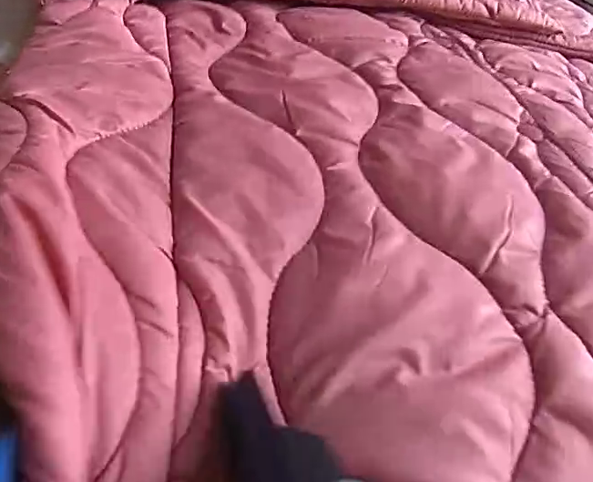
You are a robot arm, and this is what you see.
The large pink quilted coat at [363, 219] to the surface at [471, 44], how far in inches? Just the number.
9.1
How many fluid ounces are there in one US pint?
There are 16 US fluid ounces in one US pint.
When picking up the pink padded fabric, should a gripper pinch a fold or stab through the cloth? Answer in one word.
Pinch
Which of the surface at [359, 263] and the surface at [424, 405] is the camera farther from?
surface at [359, 263]
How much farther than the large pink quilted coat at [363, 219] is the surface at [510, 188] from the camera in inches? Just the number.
1.3
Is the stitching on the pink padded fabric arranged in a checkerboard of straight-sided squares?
No, it isn't.
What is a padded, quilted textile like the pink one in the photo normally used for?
It is normally used to keep a person warm.
